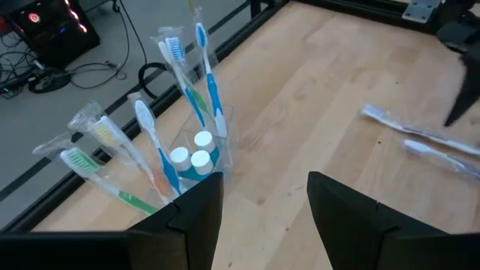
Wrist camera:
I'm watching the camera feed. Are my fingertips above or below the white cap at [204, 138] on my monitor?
below
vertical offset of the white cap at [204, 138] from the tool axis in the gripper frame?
down: 4.7 centimetres
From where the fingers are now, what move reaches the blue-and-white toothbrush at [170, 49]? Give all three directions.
left: 9.2 centimetres, up: 5.5 centimetres and forward: 19.7 centimetres
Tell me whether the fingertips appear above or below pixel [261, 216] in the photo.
above
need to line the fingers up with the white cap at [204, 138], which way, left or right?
left
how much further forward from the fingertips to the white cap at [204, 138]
approx. 18.1 centimetres
